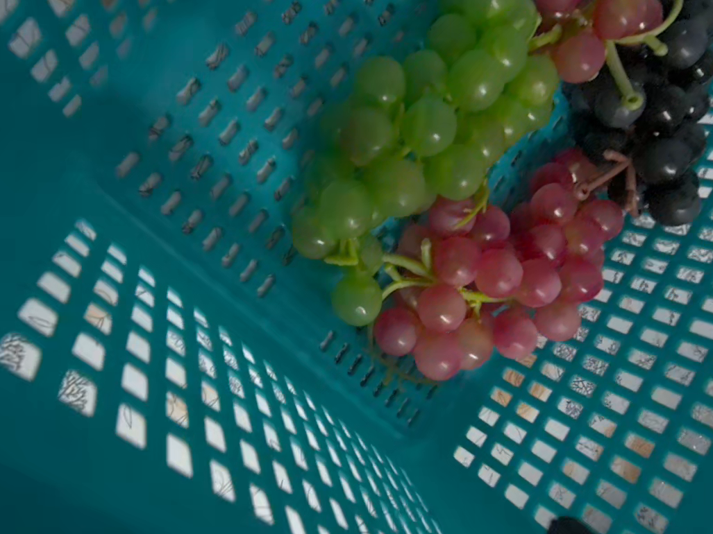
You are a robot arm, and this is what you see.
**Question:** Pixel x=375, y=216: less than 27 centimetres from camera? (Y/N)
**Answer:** Y

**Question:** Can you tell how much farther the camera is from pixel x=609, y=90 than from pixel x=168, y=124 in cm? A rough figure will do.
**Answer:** About 6 centimetres

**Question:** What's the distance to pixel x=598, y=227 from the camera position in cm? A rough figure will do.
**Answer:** About 22 centimetres

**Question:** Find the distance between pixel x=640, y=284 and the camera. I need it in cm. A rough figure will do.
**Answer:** About 23 centimetres

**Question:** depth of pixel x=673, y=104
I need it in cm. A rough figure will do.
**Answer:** About 22 centimetres

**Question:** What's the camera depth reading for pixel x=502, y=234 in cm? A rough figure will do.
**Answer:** About 21 centimetres

